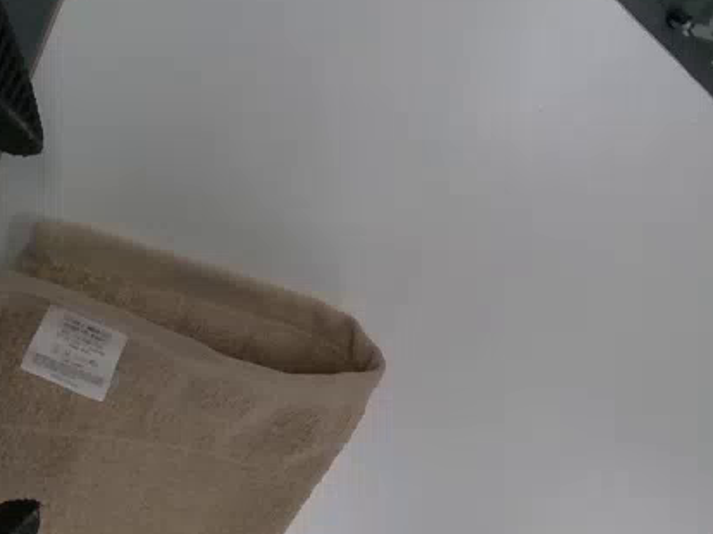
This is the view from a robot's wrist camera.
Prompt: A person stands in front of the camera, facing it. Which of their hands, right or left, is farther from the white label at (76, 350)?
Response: left

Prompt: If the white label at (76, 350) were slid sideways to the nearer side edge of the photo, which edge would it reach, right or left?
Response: left

